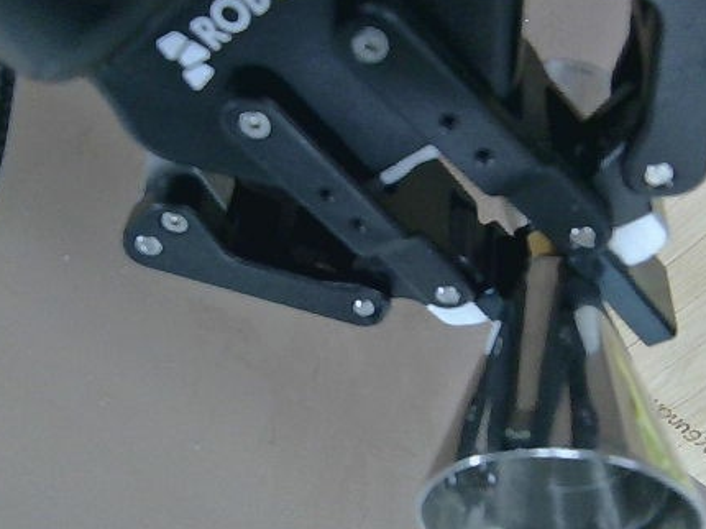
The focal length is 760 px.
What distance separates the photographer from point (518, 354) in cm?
13.3

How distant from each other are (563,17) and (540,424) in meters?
0.264

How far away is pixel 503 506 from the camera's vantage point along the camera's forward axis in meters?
0.143

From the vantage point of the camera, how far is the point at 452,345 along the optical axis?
1.494 ft

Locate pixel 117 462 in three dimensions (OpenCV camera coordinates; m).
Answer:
(-0.203, 0.171, 0.654)

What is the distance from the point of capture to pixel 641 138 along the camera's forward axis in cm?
12.4

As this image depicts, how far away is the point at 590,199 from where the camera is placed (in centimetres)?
13.5

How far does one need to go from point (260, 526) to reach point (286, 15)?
58.4 centimetres

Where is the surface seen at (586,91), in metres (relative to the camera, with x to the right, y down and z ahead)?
(0.056, -0.042, 0.183)

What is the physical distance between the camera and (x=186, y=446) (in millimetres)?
606

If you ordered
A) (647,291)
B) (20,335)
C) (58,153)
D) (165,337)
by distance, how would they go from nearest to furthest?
(647,291)
(58,153)
(165,337)
(20,335)

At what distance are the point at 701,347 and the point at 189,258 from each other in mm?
308

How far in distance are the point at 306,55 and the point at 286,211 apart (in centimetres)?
5.6

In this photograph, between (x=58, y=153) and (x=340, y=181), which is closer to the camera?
(x=340, y=181)

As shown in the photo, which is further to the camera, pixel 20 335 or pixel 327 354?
pixel 20 335

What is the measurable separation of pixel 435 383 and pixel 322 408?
0.092m

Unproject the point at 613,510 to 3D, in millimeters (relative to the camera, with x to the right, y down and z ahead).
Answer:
(48, 46, 138)

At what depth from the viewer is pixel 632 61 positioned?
136 mm

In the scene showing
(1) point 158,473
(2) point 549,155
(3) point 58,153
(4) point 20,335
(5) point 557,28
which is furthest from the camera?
(1) point 158,473

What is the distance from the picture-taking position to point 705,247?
350mm

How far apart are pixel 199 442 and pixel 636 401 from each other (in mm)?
519

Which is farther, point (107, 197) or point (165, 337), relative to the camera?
point (165, 337)

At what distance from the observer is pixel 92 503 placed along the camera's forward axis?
0.708m
